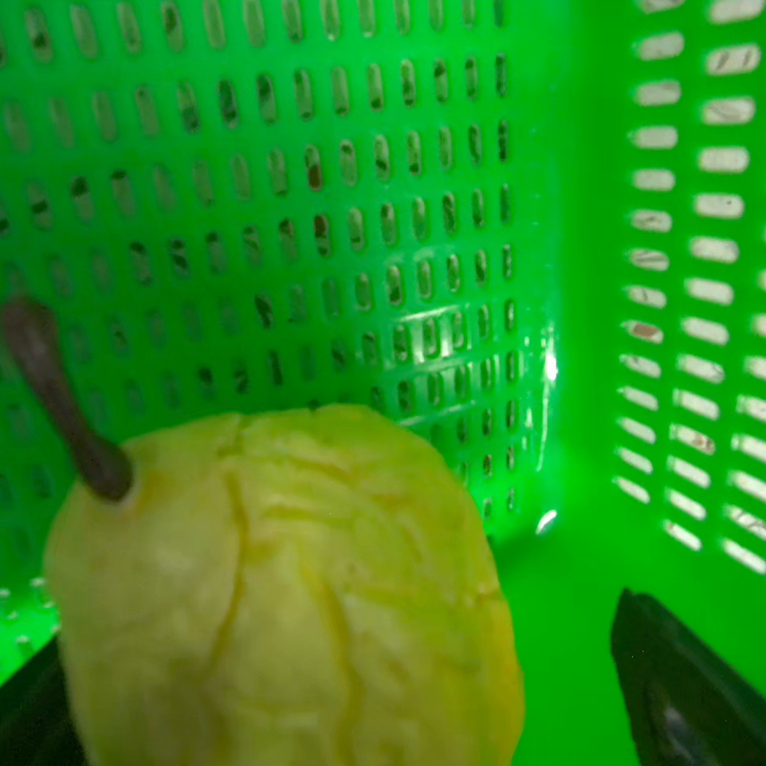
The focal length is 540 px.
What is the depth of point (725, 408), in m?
0.101
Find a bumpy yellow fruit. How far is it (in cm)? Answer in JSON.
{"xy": [291, 604], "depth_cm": 6.3}
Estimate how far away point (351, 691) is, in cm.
6.3
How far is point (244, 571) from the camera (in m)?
0.063
